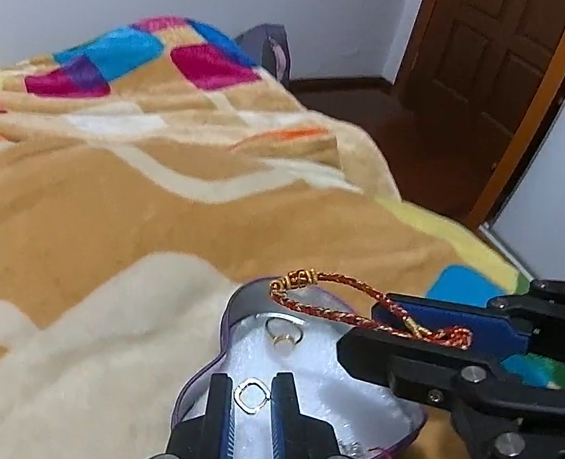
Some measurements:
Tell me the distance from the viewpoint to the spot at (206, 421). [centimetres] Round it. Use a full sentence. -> The camera sees the spot at (206, 421) at a depth of 9 cm.
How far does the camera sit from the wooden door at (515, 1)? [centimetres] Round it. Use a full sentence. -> The image puts the wooden door at (515, 1) at a depth of 135 cm.
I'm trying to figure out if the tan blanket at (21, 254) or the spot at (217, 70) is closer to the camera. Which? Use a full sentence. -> Between the spot at (217, 70) and the tan blanket at (21, 254), the nearer to the camera turns out to be the tan blanket at (21, 254).
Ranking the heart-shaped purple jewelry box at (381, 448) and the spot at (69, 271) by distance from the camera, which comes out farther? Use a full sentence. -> For the heart-shaped purple jewelry box at (381, 448) versus the spot at (69, 271), the deeper object is the spot at (69, 271).
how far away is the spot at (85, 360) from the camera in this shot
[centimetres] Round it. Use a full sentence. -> From where the picture was taken, the spot at (85, 360) is about 17 cm away.
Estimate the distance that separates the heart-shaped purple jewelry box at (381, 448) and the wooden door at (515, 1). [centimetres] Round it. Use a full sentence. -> Between the heart-shaped purple jewelry box at (381, 448) and the wooden door at (515, 1), the distance is 189 cm.
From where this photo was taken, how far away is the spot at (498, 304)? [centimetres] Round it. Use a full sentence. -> From the look of it, the spot at (498, 304) is 14 cm from the camera.
